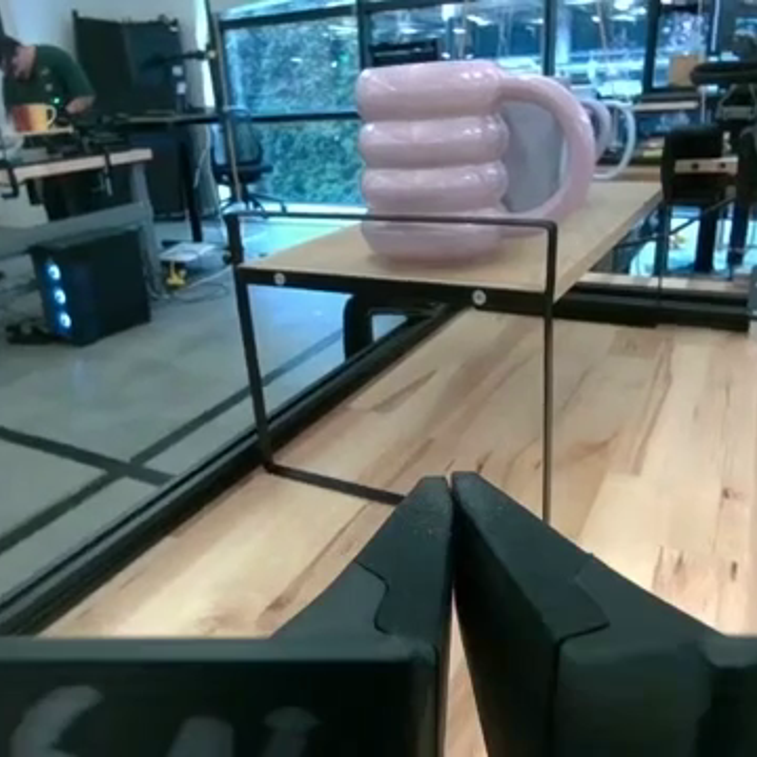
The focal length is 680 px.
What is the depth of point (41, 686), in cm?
3.6
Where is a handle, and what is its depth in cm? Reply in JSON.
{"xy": [530, 87], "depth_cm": 35.9}
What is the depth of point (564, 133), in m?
0.359
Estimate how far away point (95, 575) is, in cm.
38.0
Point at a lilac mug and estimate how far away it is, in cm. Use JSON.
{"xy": [427, 104], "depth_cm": 37.0}
